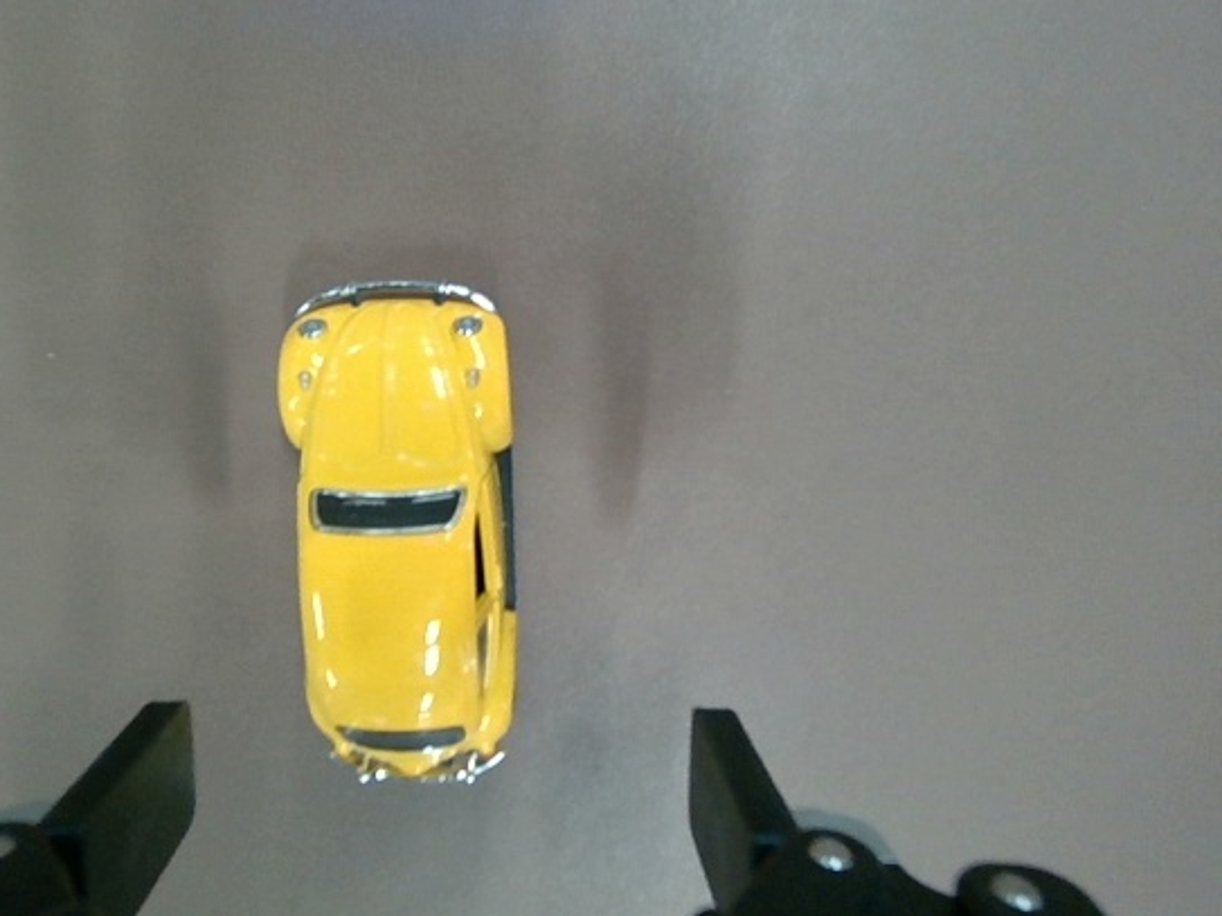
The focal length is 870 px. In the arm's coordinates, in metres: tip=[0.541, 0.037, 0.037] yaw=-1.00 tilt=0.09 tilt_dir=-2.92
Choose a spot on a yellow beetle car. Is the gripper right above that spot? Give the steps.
Yellow beetle car: pixel (394, 383)
Spot straight below the gripper: (453, 709)
Error right in the image ≈ -0.011 m
Error up in the image ≈ 0.063 m
Image right, in the arm's axes = (cos(yaw), sin(yaw)) = (cos(-1.00), sin(-1.00)) = (0.540, -0.841)
Image up, in the arm's axes = (-sin(yaw), cos(yaw)) = (0.841, 0.540)
Move = error right * image right + error up * image up = -0.011 * (0.540, -0.841) + 0.063 * (0.841, 0.540) = (0.047, 0.043) m
Goal = tip + move = (0.541, 0.037) + (0.047, 0.043) = (0.588, 0.080) m
Length of the move = sqrt(0.047^2 + 0.043^2) = 0.064 m
Lined up (within 0.02 m)? 0.064 >= 0.02, so no
